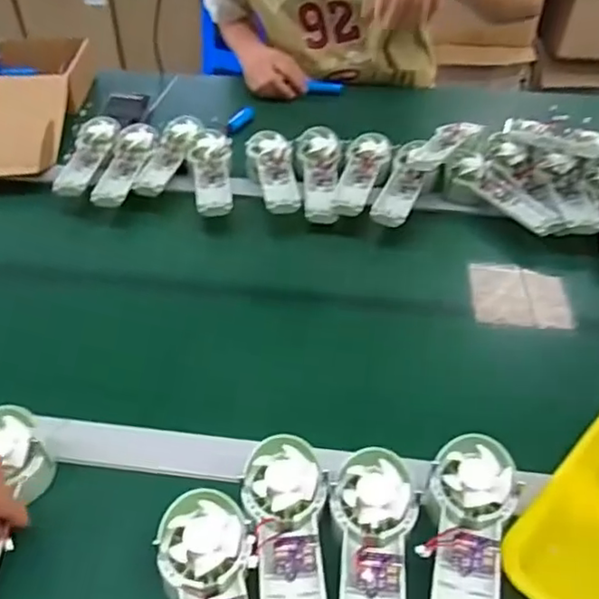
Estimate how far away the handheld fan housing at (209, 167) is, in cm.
81.0
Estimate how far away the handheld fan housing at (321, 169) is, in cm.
81.5
